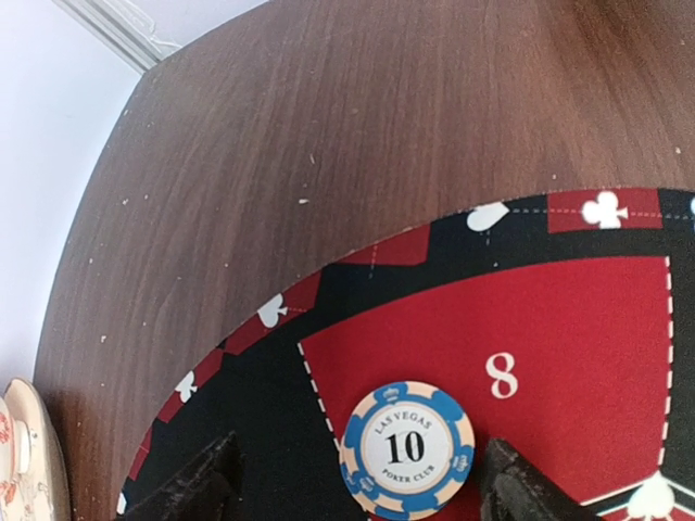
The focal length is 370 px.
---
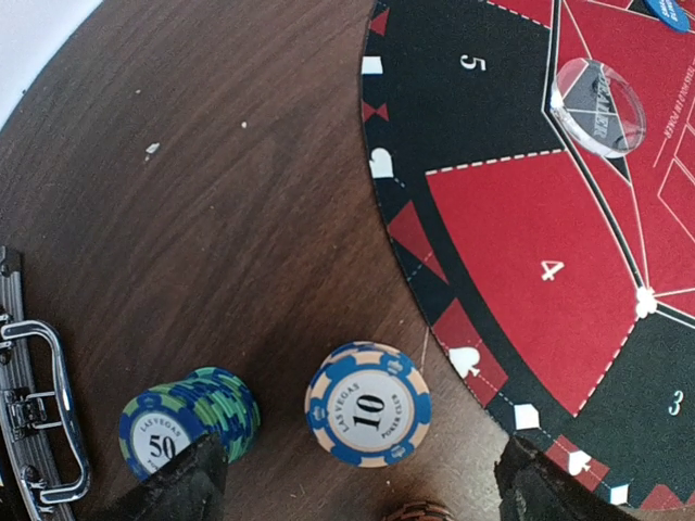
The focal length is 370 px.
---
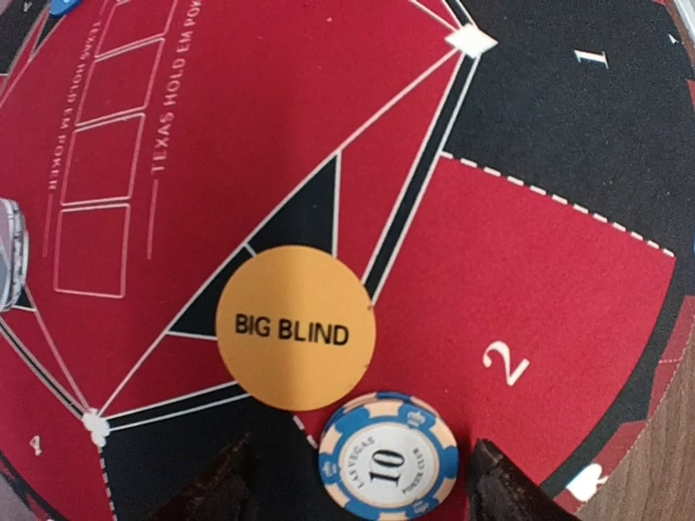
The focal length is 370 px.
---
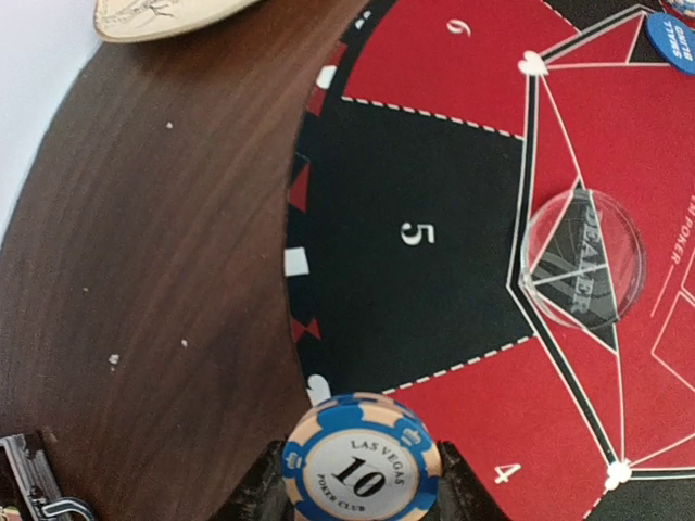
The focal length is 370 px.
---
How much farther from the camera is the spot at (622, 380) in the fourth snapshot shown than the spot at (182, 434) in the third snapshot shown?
0.022m

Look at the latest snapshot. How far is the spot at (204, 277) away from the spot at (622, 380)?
0.206m

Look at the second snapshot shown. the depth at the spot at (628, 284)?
0.150m

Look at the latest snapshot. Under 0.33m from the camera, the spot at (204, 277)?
yes

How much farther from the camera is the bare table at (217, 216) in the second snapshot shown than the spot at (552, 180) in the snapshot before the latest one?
0.067m

